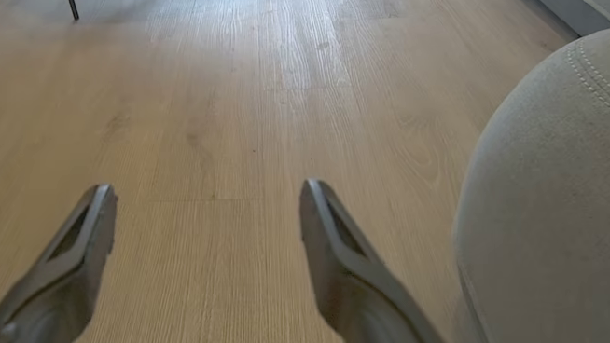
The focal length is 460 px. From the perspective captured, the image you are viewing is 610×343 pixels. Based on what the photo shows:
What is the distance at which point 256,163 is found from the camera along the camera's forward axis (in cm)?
76.1

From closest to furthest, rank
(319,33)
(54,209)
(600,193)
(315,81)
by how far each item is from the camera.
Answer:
(600,193) → (54,209) → (315,81) → (319,33)

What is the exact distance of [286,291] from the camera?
0.60 m

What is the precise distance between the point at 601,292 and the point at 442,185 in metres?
0.44

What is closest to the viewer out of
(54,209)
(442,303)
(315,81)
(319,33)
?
(442,303)

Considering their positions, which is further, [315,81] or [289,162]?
[315,81]

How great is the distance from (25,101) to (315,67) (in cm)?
63.2

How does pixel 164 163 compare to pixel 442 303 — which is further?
pixel 164 163

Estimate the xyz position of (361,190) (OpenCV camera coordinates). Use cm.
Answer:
(8.0, 2.6, 72.0)

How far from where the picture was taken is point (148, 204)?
0.69 m

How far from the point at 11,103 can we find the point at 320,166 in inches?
26.82

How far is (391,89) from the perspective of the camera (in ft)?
2.98

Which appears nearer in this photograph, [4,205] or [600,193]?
[600,193]

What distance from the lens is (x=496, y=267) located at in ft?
1.34

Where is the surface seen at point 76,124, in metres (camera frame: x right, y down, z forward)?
(-0.443, -0.089, 0.836)

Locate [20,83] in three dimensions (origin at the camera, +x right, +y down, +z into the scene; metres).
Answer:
(-0.649, -0.198, 0.945)

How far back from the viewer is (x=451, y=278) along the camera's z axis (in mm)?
617

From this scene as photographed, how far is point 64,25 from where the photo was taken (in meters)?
1.16

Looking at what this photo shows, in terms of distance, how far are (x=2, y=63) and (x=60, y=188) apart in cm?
54.6

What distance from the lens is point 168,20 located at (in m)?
1.15

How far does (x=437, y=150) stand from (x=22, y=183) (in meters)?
0.69

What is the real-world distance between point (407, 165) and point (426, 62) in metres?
0.31

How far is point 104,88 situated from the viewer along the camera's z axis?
92.9cm
